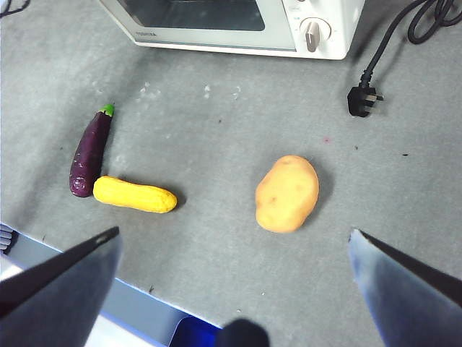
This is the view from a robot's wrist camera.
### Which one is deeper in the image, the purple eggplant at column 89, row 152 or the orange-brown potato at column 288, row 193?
the purple eggplant

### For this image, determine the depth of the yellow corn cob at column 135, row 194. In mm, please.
440 millimetres

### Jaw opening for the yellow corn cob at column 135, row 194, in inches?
1.4 inches

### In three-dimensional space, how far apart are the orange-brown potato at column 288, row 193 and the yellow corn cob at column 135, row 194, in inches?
8.4 inches

